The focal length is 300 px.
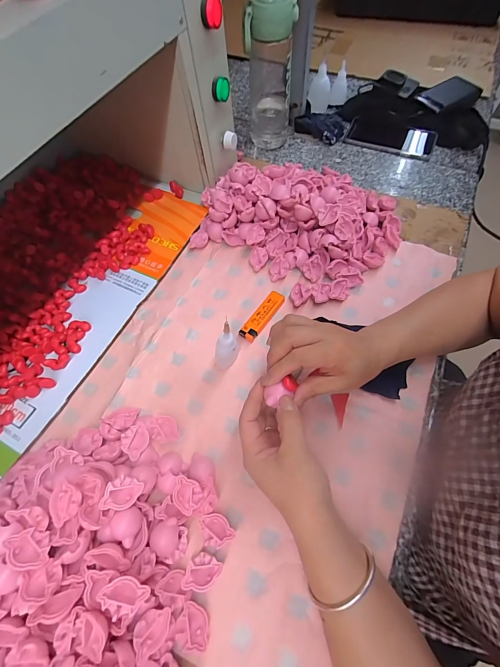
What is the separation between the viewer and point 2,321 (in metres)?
0.388

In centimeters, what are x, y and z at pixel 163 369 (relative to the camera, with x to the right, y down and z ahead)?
(-11.1, 4.5, 38.4)

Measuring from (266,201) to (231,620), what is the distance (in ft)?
1.571

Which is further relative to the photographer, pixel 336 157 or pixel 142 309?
pixel 336 157

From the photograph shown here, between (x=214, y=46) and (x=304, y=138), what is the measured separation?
10.44 inches

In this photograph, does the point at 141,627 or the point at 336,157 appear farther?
the point at 336,157

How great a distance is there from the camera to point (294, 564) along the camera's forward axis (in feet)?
0.951

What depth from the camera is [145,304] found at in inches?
17.05

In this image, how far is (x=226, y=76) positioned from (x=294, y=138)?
0.223 meters

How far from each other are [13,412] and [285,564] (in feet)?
1.135

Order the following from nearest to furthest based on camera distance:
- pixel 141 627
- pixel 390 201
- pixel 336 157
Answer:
1. pixel 141 627
2. pixel 390 201
3. pixel 336 157

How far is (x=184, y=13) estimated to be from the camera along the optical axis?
0.322m

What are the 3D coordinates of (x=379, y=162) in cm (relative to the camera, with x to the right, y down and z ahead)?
(23.7, -31.3, 55.2)

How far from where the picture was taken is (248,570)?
28.9 cm

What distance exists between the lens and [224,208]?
45.1cm

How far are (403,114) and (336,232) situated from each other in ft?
1.165

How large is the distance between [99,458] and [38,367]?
0.517 ft

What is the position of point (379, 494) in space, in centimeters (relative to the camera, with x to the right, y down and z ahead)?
(13.3, 16.6, 31.1)

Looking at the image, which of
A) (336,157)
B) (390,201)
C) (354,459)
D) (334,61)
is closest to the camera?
(354,459)

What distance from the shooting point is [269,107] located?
1.819 ft

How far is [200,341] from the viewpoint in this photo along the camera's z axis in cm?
40.5

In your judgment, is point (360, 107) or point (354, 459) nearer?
point (354, 459)

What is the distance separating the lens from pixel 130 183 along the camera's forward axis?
1.746 feet
